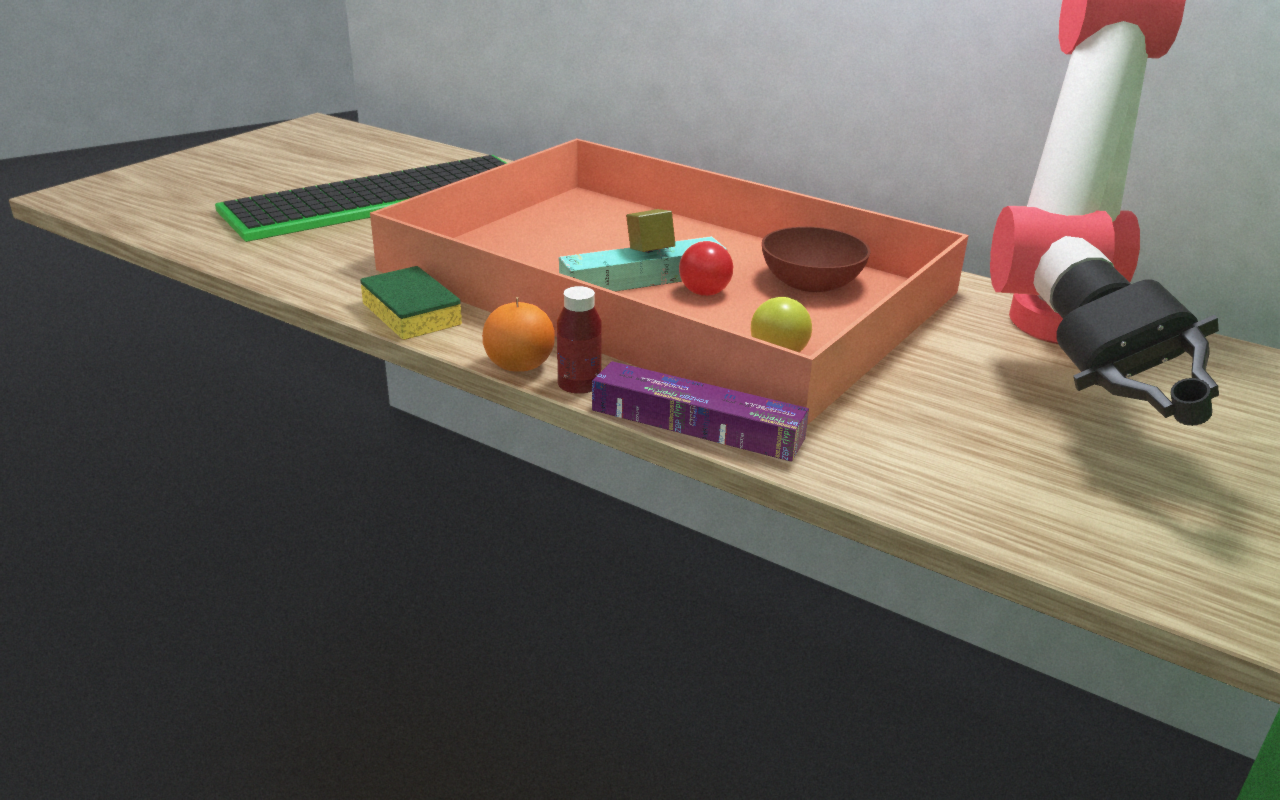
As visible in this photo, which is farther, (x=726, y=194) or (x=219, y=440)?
(x=219, y=440)

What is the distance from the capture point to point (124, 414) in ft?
7.45

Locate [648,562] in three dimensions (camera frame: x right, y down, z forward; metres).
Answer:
(0.015, 0.291, 1.888)

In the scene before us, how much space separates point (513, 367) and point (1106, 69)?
673 mm

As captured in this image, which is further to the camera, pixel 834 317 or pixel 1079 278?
pixel 834 317

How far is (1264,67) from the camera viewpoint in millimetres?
1178

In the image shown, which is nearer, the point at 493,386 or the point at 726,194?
the point at 493,386

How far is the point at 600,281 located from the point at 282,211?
49.0 centimetres

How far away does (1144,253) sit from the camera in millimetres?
1330

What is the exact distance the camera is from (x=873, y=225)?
132.7 centimetres

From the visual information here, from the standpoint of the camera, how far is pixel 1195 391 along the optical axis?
0.89 meters

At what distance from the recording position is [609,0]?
1601mm

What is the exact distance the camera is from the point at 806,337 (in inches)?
43.57

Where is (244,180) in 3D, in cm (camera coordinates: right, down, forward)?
(-59.4, -33.0, 158.6)

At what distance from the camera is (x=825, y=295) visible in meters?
1.28

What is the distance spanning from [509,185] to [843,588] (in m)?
0.90

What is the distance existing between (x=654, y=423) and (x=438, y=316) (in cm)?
30.4
